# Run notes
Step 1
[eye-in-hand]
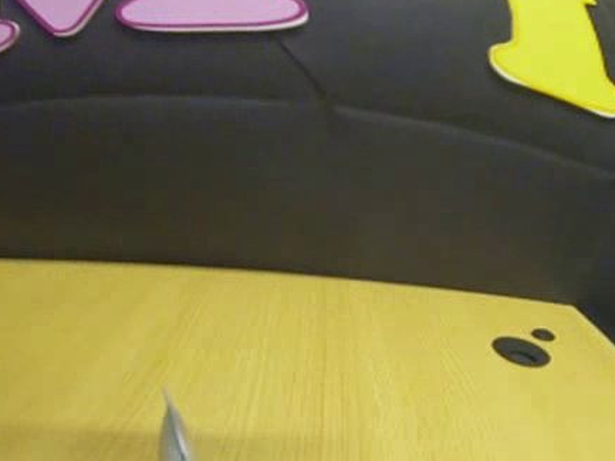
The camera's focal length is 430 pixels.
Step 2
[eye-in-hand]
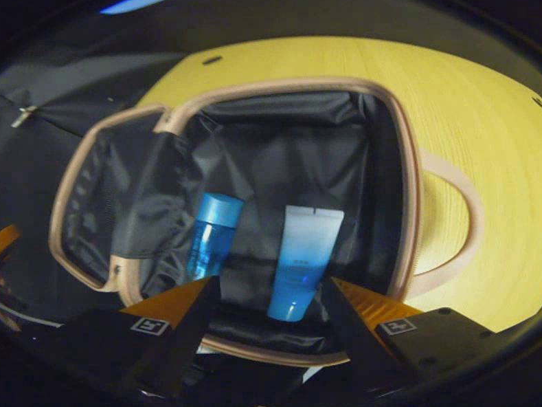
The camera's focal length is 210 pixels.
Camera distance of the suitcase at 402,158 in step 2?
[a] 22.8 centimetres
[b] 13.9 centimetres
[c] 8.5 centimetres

b

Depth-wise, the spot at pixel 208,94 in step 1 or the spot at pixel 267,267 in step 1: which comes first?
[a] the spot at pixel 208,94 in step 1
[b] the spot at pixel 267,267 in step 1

a

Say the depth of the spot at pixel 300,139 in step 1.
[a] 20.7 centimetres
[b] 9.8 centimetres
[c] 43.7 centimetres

c

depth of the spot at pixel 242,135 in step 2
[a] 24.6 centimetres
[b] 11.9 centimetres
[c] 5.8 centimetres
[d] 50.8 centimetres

a

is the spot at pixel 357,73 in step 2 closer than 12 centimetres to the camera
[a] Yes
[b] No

b

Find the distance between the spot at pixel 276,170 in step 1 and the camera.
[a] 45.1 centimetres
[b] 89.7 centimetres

a

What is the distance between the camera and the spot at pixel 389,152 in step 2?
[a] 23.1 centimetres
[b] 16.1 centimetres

b

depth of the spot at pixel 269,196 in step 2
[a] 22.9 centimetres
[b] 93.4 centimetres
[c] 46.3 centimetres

a

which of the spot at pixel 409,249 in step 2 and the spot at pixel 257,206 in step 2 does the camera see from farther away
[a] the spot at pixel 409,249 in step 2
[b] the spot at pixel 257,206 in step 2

b

